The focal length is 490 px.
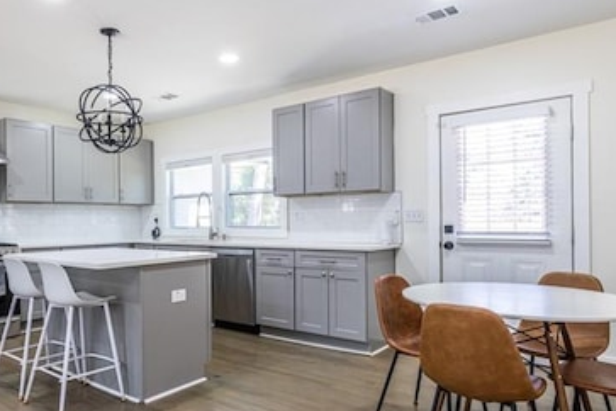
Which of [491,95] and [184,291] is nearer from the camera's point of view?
[184,291]

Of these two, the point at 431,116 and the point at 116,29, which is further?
the point at 431,116

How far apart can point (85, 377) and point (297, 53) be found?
308cm

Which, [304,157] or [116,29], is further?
[304,157]

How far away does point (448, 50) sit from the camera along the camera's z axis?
14.5 ft

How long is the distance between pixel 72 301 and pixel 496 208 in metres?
3.33

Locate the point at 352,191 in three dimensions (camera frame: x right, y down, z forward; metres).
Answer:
(0.39, -0.13, 4.85)

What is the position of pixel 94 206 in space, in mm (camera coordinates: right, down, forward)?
(-2839, 11, 6181)

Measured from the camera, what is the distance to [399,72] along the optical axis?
191 inches

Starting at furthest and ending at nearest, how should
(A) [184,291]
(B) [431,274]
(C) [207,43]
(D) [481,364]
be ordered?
(B) [431,274], (C) [207,43], (A) [184,291], (D) [481,364]

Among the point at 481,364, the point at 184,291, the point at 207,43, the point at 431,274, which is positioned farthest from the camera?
the point at 431,274

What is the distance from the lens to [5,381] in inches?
129

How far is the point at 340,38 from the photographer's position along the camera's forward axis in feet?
13.1

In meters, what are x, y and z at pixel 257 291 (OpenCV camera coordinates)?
(-0.53, 0.87, 4.96)

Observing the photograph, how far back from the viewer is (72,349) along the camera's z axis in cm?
306

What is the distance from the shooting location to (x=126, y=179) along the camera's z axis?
6268 mm

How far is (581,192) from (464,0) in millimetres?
1664

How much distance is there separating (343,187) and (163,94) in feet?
7.29

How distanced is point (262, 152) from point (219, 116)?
84 cm

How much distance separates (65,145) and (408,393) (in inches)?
179

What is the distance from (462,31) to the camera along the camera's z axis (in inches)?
158

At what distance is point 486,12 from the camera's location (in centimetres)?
369

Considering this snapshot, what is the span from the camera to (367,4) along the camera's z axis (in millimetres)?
3408
